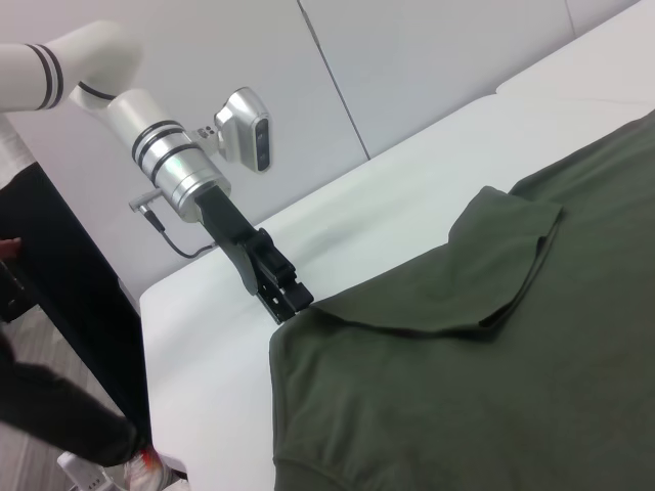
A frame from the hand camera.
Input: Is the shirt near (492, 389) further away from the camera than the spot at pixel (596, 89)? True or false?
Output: False
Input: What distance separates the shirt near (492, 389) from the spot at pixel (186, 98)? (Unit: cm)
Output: 61.6
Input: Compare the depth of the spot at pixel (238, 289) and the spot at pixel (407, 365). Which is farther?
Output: spot at pixel (238, 289)
